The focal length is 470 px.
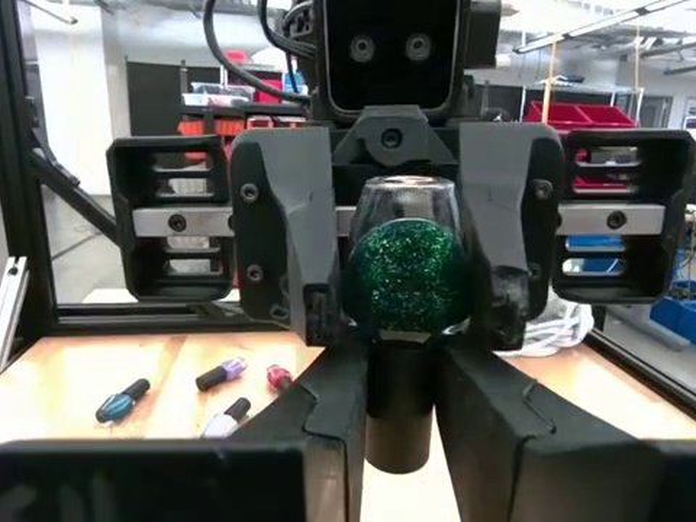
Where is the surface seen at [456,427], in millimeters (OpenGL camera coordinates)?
(19, -30, -83)

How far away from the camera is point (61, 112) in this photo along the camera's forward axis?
14.740 ft

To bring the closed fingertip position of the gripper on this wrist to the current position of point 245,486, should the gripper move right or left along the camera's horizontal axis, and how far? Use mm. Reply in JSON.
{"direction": "left", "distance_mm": 19}

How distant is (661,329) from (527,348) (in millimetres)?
2763

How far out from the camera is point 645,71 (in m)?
4.838

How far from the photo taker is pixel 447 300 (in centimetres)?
8.9

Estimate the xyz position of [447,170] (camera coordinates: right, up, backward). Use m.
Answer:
(0.032, 0.029, -0.152)

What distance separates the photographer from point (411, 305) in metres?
0.090

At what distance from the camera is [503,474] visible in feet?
0.210

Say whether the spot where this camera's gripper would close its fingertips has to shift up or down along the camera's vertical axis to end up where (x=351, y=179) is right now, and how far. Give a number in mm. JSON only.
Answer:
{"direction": "up", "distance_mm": 46}

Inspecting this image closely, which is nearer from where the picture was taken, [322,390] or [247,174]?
[322,390]

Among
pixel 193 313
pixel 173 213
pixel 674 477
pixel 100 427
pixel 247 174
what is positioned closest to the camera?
pixel 674 477

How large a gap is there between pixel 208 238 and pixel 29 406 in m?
0.426

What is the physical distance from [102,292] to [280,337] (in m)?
0.379

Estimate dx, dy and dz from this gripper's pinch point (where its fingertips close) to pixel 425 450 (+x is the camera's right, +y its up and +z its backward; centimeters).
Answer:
(0.6, -2.1, 1.0)

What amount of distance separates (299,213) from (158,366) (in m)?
0.502

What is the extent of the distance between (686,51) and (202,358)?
238.03 inches

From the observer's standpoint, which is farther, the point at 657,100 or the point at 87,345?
the point at 657,100

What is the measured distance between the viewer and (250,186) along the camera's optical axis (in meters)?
0.133

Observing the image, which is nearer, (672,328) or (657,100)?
(672,328)

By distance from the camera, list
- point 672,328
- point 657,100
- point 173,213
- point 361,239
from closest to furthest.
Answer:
point 361,239, point 173,213, point 672,328, point 657,100

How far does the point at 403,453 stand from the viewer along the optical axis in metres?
0.097

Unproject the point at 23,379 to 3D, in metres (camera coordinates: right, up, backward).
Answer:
(-0.356, -0.130, -0.513)

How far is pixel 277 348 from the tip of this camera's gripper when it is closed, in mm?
515

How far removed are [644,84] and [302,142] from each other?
19.495ft

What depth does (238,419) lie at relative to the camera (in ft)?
1.450

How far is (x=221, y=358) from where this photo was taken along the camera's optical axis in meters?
0.574
